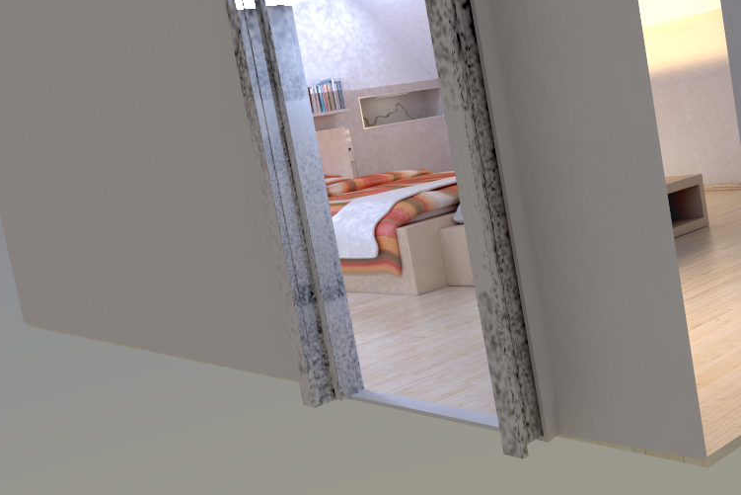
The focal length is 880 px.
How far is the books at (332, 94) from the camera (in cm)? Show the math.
Endpoints: (328, 78), (334, 109)
True size ≈ 27.8 cm
Apparent size = √((334 − 328)² + (109 − 78)²) = 32 px
Depth = focal length × true size ÷ apparent size = 880 × 27.8 ÷ 32 = 764.5 cm
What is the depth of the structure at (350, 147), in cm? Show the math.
Endpoints: (346, 128), (352, 161)
True size ≈ 30.3 cm
Apparent size = √((352 − 346)² + (161 − 128)²) = 34 px
Depth = focal length × true size ÷ apparent size = 880 × 30.3 ÷ 34 = 784.2 cm
